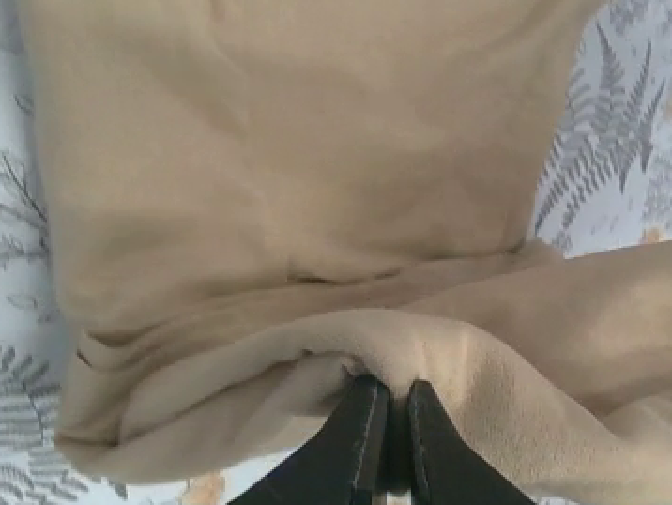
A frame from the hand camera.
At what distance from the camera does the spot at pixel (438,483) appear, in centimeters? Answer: About 8.7 cm.
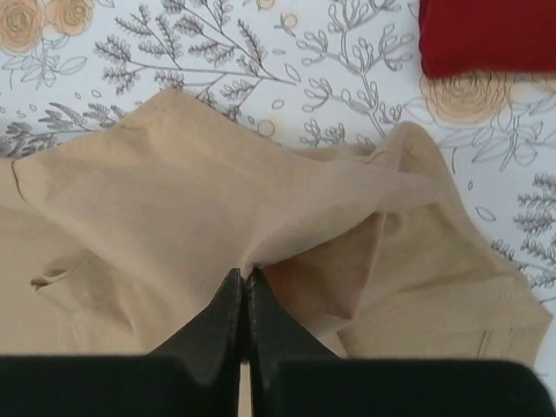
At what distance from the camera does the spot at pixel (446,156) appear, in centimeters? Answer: About 21.8 cm.
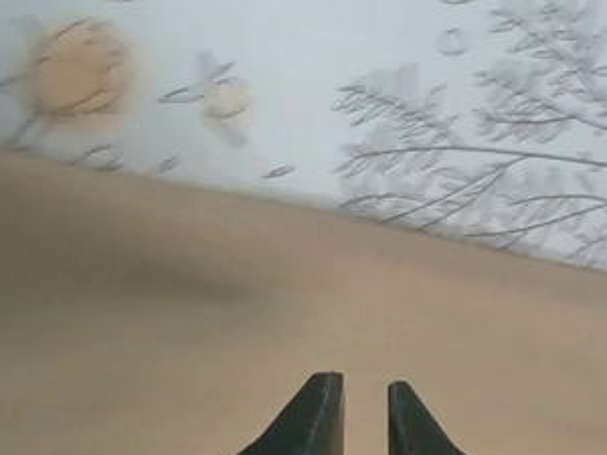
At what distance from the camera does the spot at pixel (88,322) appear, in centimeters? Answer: About 17.1 cm.
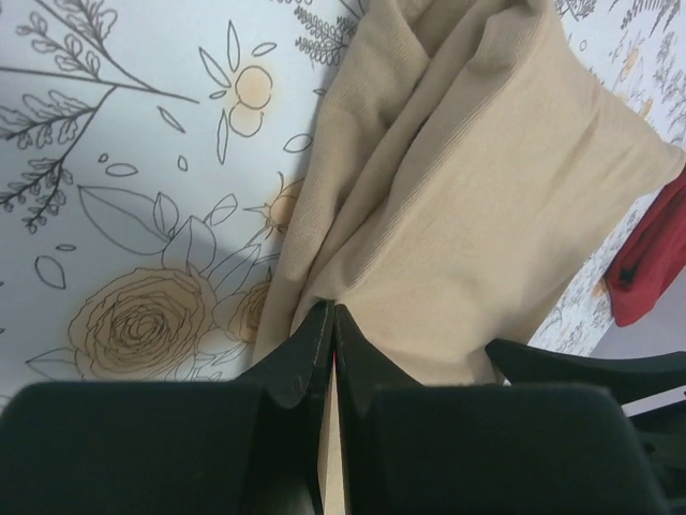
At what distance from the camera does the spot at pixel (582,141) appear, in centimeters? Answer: About 21.4 cm.
